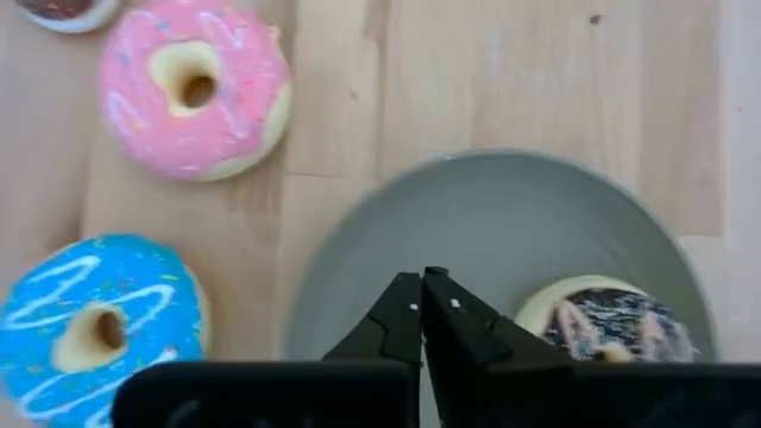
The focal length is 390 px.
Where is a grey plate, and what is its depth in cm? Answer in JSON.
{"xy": [500, 226], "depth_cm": 19.2}
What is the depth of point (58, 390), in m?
0.150
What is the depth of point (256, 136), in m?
0.165
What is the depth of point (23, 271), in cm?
17.9
